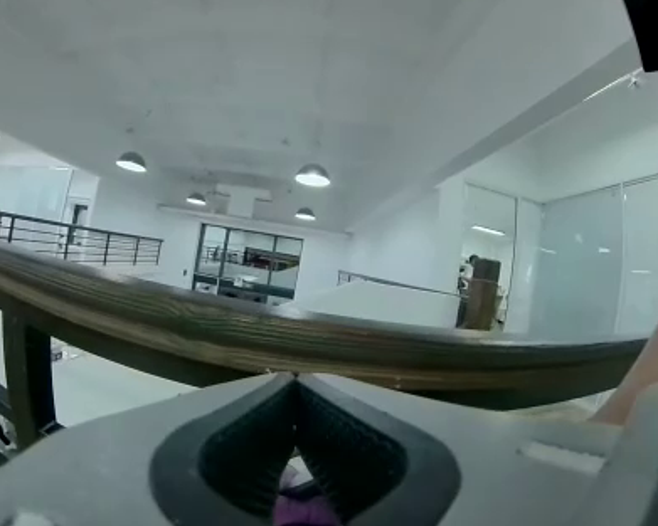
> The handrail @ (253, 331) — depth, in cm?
~17.7 centimeters.
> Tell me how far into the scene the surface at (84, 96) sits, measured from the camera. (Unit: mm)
~2703 millimeters.
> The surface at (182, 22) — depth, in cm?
~195.4 centimeters.
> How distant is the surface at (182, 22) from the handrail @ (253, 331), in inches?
~148.1 inches.
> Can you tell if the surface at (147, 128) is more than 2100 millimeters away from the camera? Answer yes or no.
Yes.
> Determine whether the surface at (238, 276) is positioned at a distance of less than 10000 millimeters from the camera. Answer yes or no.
Yes.
